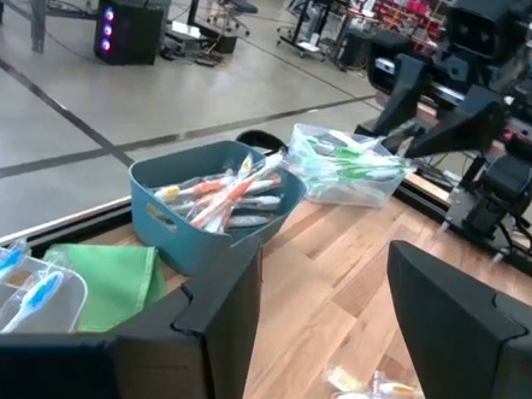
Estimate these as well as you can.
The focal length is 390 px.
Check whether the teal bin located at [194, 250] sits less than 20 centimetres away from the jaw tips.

no

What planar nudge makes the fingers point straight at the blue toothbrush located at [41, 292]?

Move the gripper 17.8 centimetres left and 9.4 centimetres down.

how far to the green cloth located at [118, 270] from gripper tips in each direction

17.7 centimetres left, 14.1 centimetres down and 23.0 centimetres forward.

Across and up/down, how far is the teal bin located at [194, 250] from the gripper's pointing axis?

Aligning the claw with the teal bin located at [194, 250] in the gripper's own frame takes 11.0 centimetres left and 13.3 centimetres down.

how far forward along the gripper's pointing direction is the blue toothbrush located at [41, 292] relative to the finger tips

Something like 12.4 centimetres.

